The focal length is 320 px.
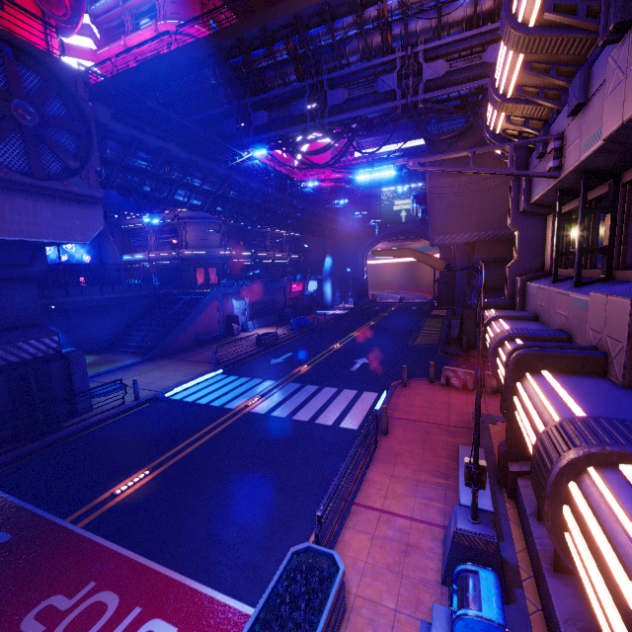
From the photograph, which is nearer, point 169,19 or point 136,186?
point 136,186

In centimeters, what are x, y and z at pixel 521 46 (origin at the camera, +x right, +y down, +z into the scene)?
(276, -360, 423)

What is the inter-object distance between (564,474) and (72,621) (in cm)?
824

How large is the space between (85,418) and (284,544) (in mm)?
10952

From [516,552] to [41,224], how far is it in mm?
15907

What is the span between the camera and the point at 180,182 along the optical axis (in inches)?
704

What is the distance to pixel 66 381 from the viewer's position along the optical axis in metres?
13.3

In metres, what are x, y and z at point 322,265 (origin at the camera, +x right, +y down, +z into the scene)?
(1.13, -8.99, 55.88)

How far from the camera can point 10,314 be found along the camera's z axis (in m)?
12.1

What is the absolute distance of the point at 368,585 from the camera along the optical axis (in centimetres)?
585

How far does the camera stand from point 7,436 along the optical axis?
1156cm

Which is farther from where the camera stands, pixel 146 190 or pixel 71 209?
pixel 146 190

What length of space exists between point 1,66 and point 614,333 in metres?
15.3

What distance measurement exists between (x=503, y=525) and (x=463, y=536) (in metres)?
2.13

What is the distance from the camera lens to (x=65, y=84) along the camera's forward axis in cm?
1036

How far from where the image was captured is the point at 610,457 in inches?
66.0

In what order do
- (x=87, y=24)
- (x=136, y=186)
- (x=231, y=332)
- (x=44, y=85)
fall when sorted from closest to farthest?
(x=44, y=85) → (x=136, y=186) → (x=231, y=332) → (x=87, y=24)

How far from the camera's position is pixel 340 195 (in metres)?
45.1

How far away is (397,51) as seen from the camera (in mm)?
15711

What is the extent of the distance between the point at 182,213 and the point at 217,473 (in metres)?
32.8

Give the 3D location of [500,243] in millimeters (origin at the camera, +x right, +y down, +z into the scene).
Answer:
(12212, -4813, 20953)

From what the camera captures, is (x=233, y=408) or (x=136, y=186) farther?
(x=136, y=186)

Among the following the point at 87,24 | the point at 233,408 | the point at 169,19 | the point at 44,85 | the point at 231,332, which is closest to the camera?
the point at 44,85
